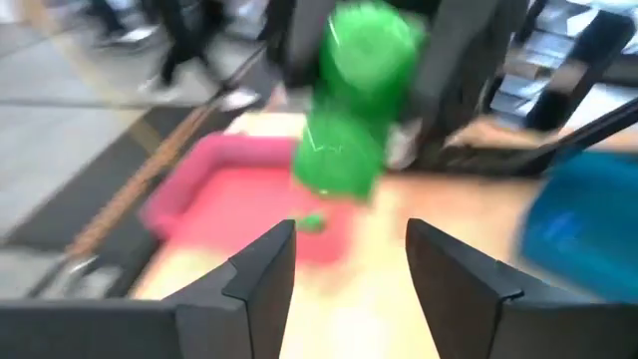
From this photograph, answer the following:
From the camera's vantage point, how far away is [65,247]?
5.161 ft

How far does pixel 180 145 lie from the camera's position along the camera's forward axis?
2182 millimetres

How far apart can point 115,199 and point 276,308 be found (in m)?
2.08

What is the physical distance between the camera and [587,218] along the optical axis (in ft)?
1.31

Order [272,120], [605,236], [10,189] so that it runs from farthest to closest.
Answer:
[10,189] > [272,120] > [605,236]

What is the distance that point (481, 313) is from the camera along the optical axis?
0.06 metres

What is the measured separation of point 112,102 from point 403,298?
3.27 meters

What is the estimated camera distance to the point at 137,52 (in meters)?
3.80

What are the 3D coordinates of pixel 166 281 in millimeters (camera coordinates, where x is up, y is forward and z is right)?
(-120, 390, -188)

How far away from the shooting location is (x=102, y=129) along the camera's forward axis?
2473 mm

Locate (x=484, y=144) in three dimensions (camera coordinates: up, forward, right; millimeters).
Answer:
(61, 508, 258)

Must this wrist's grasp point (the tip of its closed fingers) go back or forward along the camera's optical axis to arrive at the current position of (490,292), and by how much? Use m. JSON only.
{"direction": "back", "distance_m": 0.049}

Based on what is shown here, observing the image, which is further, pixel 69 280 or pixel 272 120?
pixel 69 280

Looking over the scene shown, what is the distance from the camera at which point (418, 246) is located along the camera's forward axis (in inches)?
3.69

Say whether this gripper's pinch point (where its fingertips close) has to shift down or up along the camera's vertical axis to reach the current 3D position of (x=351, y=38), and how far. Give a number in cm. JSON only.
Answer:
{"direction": "up", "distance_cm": 5.9}

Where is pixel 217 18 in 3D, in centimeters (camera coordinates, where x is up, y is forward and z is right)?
(9.8, 19.2, -6.2)

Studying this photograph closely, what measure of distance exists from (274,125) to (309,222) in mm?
301

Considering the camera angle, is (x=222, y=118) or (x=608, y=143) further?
(x=222, y=118)

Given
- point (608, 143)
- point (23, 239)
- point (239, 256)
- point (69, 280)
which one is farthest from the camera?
point (23, 239)

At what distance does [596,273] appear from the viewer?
0.31 metres

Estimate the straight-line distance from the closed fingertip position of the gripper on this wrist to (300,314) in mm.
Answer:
269

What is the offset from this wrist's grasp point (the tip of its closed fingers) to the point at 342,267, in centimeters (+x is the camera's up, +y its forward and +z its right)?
(-8.2, 27.6, 1.5)

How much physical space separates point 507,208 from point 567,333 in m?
0.44

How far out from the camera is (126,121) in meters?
2.54

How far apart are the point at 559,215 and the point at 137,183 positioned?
6.698 feet

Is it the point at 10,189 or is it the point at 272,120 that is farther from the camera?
the point at 10,189

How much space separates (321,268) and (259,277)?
13.02 inches
